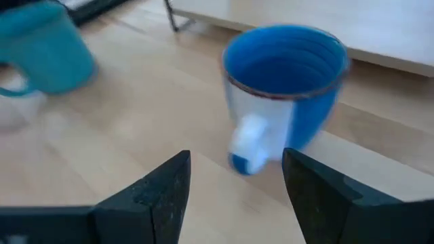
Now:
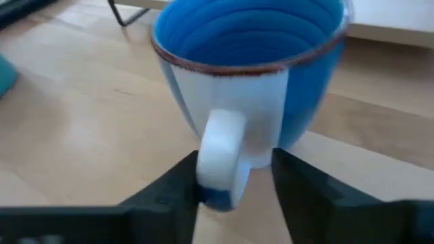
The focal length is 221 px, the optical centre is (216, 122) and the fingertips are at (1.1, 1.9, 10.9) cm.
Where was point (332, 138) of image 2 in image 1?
[338, 137]
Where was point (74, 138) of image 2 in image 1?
[138, 117]
